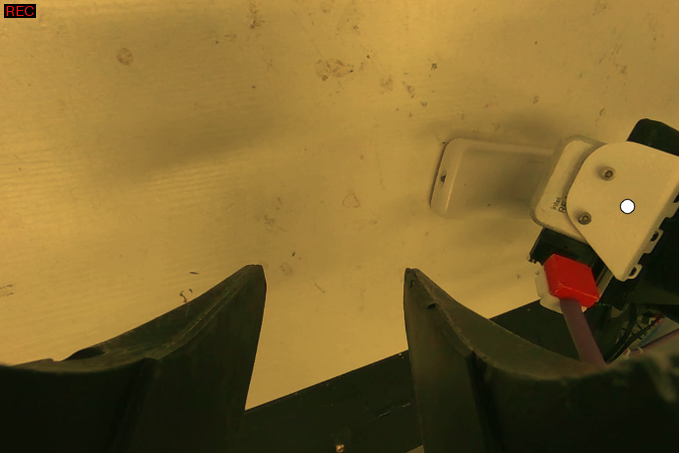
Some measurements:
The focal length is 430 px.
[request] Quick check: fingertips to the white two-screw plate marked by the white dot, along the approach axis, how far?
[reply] About 1.3 inches, forward only.
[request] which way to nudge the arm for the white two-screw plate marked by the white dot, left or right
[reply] I'd say right.
